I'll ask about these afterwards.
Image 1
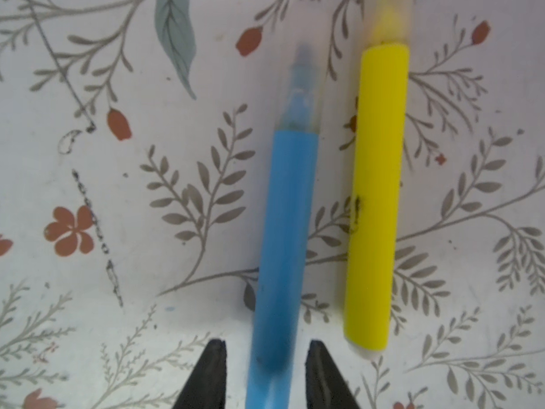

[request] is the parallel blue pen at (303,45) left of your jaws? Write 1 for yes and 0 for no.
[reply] 0
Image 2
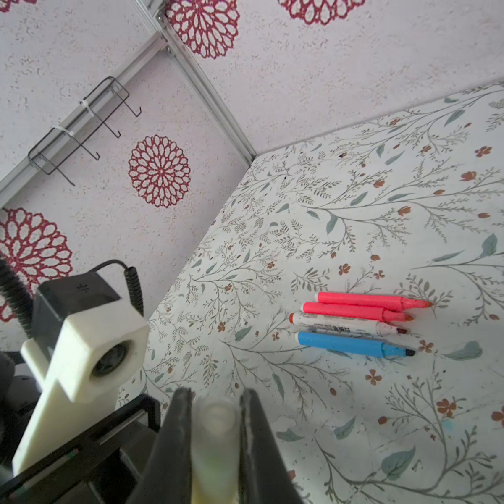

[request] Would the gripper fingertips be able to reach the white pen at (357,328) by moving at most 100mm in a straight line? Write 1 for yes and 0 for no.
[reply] 0
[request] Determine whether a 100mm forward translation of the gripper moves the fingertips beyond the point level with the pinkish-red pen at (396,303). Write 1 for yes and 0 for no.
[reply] 0
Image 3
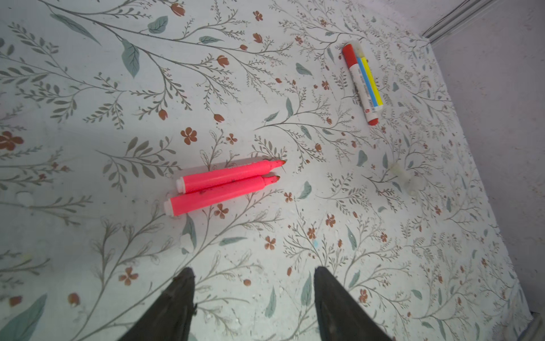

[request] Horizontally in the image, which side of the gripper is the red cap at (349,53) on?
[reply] right
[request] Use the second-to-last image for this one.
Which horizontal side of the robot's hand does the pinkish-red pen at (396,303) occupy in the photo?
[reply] right
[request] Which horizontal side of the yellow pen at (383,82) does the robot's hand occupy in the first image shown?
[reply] left
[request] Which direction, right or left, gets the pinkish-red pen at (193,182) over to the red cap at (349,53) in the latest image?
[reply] right
